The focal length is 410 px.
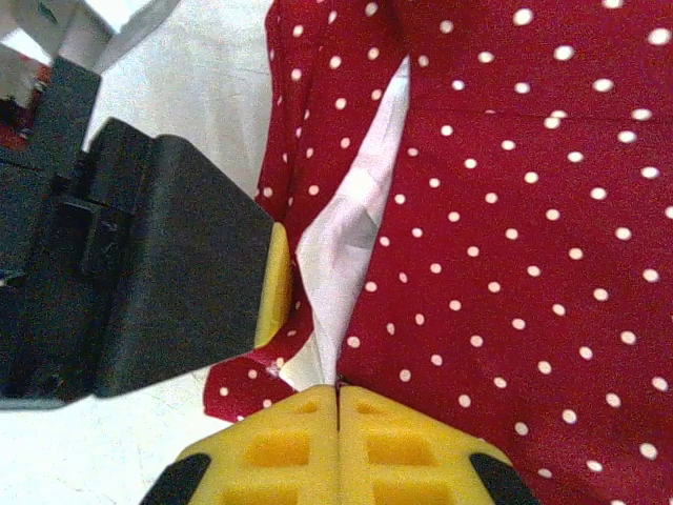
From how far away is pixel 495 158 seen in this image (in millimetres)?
124

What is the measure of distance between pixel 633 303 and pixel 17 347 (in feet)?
0.477

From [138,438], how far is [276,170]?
126mm

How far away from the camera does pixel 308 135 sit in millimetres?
146

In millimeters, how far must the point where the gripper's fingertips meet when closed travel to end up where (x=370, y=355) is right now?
41

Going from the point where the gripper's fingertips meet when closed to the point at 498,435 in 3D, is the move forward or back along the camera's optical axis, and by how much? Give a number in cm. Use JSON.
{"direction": "forward", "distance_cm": 2.4}

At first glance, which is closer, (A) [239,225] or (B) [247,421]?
(B) [247,421]

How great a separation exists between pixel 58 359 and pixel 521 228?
0.121 metres

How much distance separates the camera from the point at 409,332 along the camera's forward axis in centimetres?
13.0

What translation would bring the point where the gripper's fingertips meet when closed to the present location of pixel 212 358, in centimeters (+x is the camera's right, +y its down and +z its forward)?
(-3.0, -1.0, 0.8)

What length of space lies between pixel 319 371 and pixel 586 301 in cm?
8.4

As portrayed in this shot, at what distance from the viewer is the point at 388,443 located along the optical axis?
0.071 m

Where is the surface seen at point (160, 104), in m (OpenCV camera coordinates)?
(-0.077, -0.067, 0.184)

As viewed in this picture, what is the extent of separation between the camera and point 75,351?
0.087 metres

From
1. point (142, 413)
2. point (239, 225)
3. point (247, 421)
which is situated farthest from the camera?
point (142, 413)

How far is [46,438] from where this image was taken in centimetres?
18.5

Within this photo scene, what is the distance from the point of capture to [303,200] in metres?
0.145

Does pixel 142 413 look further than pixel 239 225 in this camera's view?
Yes

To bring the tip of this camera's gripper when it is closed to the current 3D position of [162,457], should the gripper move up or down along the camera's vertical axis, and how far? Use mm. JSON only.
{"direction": "down", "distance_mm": 49}

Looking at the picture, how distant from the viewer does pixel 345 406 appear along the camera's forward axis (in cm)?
7.9

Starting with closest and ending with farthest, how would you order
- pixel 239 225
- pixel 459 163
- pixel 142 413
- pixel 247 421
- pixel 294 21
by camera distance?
pixel 247 421 → pixel 239 225 → pixel 459 163 → pixel 294 21 → pixel 142 413

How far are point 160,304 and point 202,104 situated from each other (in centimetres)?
11.7

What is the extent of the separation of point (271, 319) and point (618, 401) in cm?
9.5

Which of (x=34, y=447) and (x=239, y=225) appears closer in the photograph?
(x=239, y=225)

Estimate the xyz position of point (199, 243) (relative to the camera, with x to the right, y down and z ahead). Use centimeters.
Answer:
(-3.2, -0.3, 9.9)

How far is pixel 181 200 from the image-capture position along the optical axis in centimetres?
9.6

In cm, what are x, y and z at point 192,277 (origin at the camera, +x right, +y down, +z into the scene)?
(-3.3, 0.5, 9.7)
